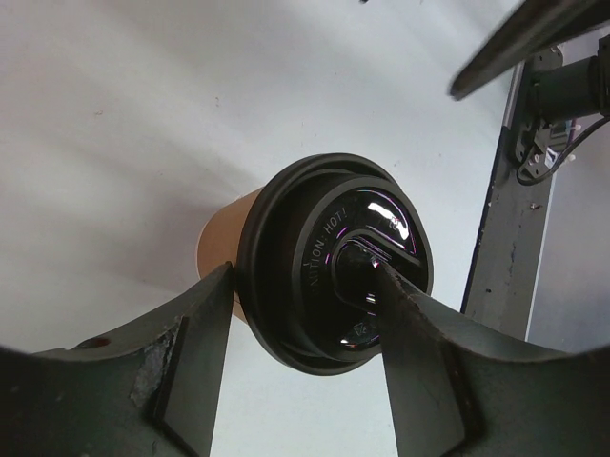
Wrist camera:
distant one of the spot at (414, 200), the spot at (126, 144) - The spot at (414, 200).
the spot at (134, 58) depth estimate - 19 centimetres.
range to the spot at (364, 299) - 14 centimetres.
